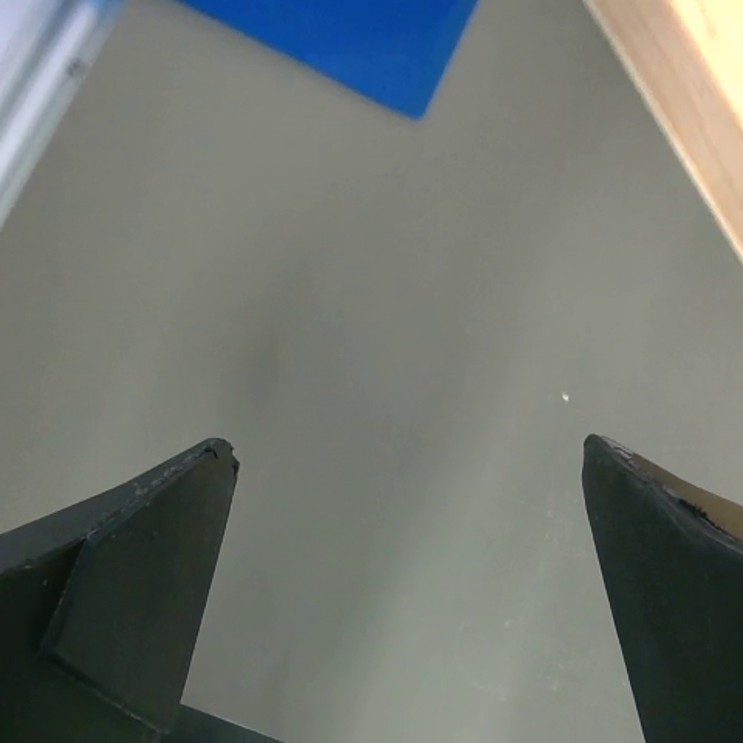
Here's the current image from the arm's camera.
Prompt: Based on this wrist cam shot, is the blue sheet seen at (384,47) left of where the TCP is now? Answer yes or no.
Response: Yes

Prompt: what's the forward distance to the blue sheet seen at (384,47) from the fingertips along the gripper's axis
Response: 287 millimeters

